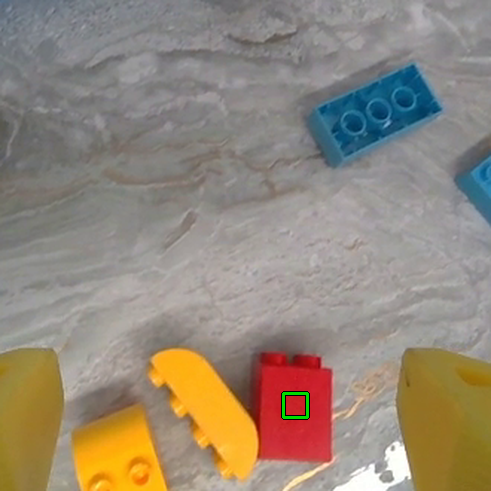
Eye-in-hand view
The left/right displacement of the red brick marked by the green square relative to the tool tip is 2.9 centimeters right.
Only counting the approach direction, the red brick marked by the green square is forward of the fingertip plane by 11.2 centimeters.
